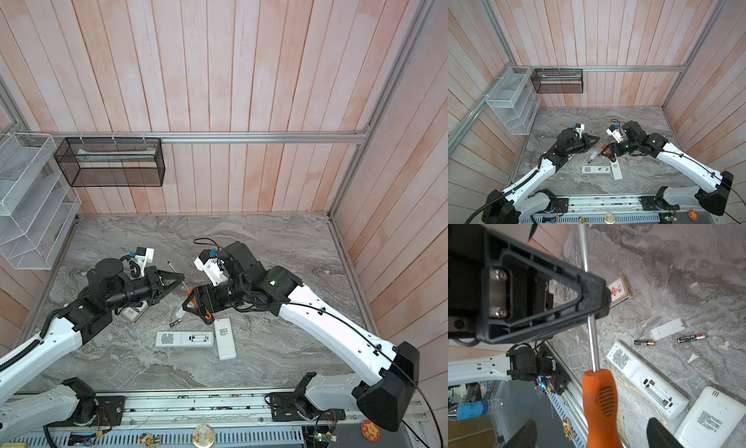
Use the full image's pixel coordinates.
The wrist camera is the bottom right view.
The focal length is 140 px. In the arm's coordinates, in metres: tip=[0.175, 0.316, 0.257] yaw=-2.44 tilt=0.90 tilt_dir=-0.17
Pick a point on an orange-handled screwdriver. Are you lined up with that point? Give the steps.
Orange-handled screwdriver: pixel (600, 404)
Where the gripper would land if lowered straight down: (661, 392)
Offset right in the picture ~ 0.018 m (as if seen from straight overhead; perspective puts the point's pixel left of the landing spot)
Offset up in the picture ~ 0.018 m (as if seen from straight overhead; perspective puts the point's pixel below the landing spot)
Picture right, in the arm's axes = (cos(yaw), sin(yaw)) = (cos(-2.44), sin(-2.44)) = (-0.764, -0.645)
Picture up, in the arm's axes = (-sin(yaw), cos(yaw)) = (0.645, -0.764)
Move = offset right * picture right + offset up * picture up = 0.018 * (-0.764, -0.645) + 0.018 * (0.645, -0.764) = (-0.002, -0.025) m
New position = tip + move = (0.175, 0.316) + (-0.002, -0.025) = (0.173, 0.291) m
Distance to move = sqrt((-0.002)**2 + (-0.025)**2) = 0.025 m
Lined up (within 0.02 m)? 0.025 >= 0.02, so no
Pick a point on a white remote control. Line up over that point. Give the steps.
White remote control: pixel (643, 373)
Where the gripper would land if lowered straight down: (661, 392)
Offset right in the picture ~ -0.030 m
Offset up in the picture ~ 0.034 m
Picture right, in the arm's axes = (cos(yaw), sin(yaw)) = (cos(-2.44), sin(-2.44)) = (-0.764, -0.645)
Picture up, in the arm's axes = (-sin(yaw), cos(yaw)) = (0.645, -0.764)
Move = offset right * picture right + offset up * picture up = -0.030 * (-0.764, -0.645) + 0.034 * (0.645, -0.764) = (0.045, -0.007) m
New position = tip + move = (0.175, 0.316) + (0.045, -0.007) = (0.220, 0.309) m
Distance to move = sqrt(0.045**2 + (-0.007)**2) = 0.046 m
Lined up before the move (within 0.02 m)? 0.046 >= 0.02, so no
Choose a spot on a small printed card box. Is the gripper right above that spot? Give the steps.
Small printed card box: pixel (619, 290)
Where the gripper would land if lowered straight down: (661, 392)
Offset right in the picture ~ -0.076 m
Offset up in the picture ~ 0.226 m
Picture right, in the arm's axes = (cos(yaw), sin(yaw)) = (cos(-2.44), sin(-2.44)) = (-0.764, -0.645)
Picture up, in the arm's axes = (-sin(yaw), cos(yaw)) = (0.645, -0.764)
Move = offset right * picture right + offset up * picture up = -0.076 * (-0.764, -0.645) + 0.226 * (0.645, -0.764) = (0.204, -0.124) m
New position = tip + move = (0.175, 0.316) + (0.204, -0.124) = (0.379, 0.192) m
Distance to move = sqrt(0.204**2 + (-0.124)**2) = 0.239 m
Lined up (within 0.02 m)? 0.239 >= 0.02, so no
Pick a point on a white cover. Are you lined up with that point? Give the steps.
White cover: pixel (667, 328)
Where the gripper would land if lowered straight down: (661, 392)
Offset right in the picture ~ 0.018 m
Offset up in the picture ~ 0.119 m
Picture right, in the arm's axes = (cos(yaw), sin(yaw)) = (cos(-2.44), sin(-2.44)) = (-0.764, -0.645)
Picture up, in the arm's axes = (-sin(yaw), cos(yaw)) = (0.645, -0.764)
Move = offset right * picture right + offset up * picture up = 0.018 * (-0.764, -0.645) + 0.119 * (0.645, -0.764) = (0.063, -0.103) m
New position = tip + move = (0.175, 0.316) + (0.063, -0.103) = (0.238, 0.213) m
Distance to move = sqrt(0.063**2 + (-0.103)**2) = 0.121 m
Lined up (within 0.02 m)? 0.121 >= 0.02, so no
